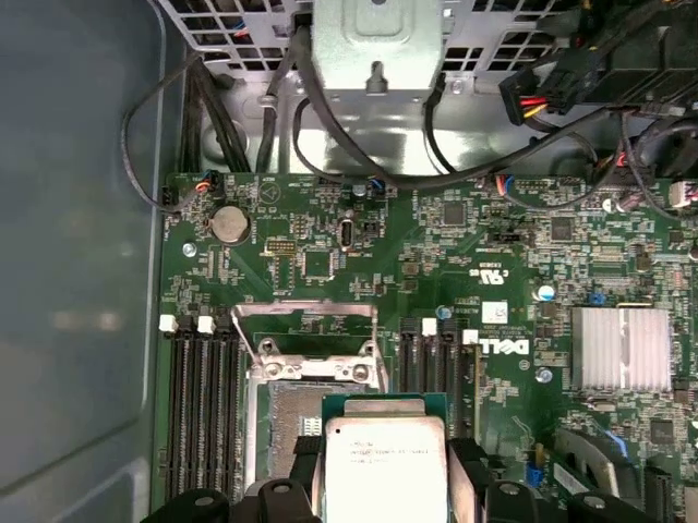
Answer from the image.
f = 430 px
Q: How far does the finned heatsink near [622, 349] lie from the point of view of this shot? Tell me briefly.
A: Roughly 8.6 in.
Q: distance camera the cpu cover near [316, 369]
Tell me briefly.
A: Estimated at 9.0 in.
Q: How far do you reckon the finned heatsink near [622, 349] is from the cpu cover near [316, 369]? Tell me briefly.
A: Straight line: 6.2 in.
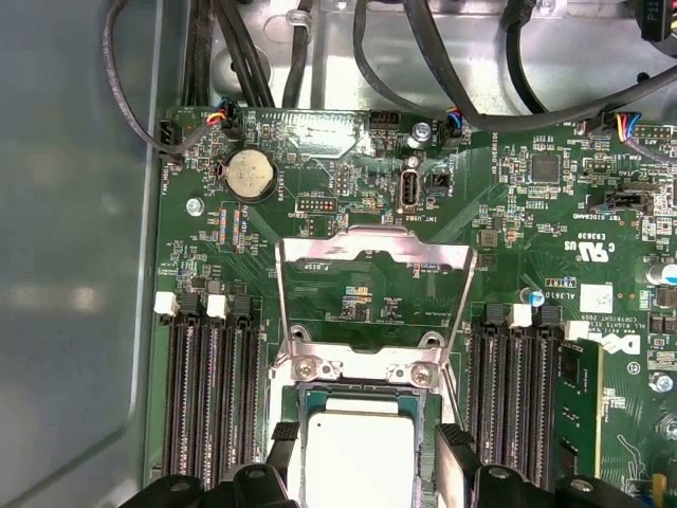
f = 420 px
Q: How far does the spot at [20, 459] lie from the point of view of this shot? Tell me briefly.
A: Roughly 4.4 in.
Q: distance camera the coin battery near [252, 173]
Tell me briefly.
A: Estimated at 6.8 in.
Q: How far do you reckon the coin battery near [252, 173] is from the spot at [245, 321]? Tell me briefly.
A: Straight line: 2.4 in.
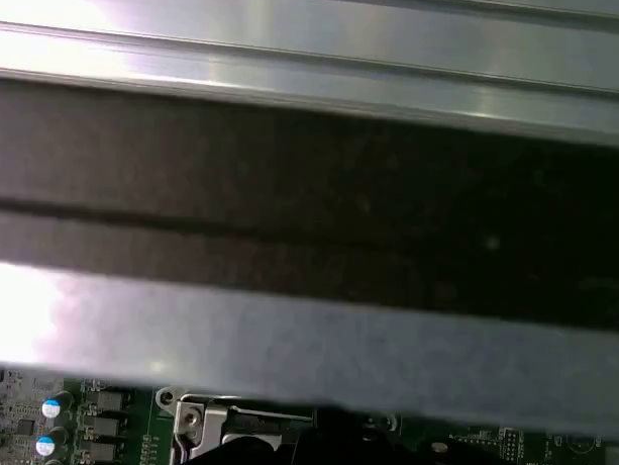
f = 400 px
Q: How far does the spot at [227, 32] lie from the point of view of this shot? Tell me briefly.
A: Roughly 7.8 in.
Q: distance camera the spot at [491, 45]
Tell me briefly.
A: Estimated at 7.7 in.
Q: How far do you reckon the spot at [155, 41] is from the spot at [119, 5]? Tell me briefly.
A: Straight line: 1.0 in.
